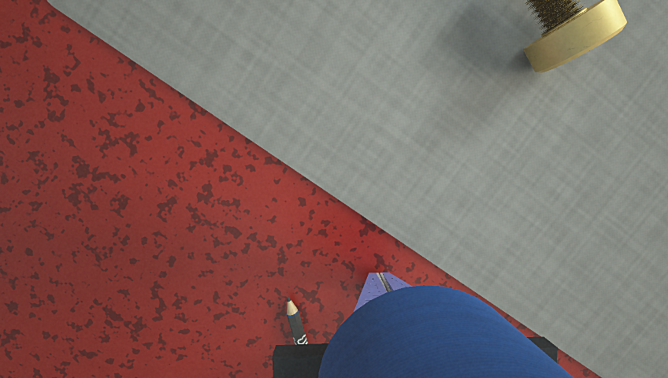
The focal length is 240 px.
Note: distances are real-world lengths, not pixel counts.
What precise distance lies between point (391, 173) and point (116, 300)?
0.540 feet

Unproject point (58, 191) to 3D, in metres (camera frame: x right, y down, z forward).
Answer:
(-0.142, 0.001, 0.126)

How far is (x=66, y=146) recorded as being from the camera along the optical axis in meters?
0.12

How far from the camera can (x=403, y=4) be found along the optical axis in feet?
0.39

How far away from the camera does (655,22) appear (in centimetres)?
12.3

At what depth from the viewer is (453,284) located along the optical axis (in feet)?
0.45

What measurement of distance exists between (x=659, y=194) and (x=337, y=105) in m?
0.18

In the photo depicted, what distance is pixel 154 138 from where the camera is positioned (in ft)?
0.41

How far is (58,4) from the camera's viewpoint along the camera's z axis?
0.375ft

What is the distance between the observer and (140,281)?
132mm

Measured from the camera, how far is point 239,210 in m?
0.13

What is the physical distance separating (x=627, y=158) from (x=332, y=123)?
160 mm

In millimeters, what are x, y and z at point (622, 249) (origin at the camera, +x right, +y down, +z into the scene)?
(162, 34, 137)
